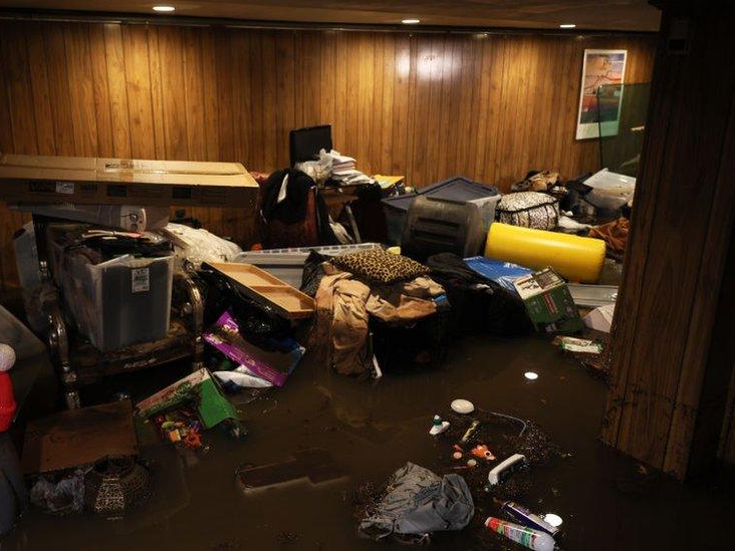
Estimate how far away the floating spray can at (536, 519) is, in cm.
258.2
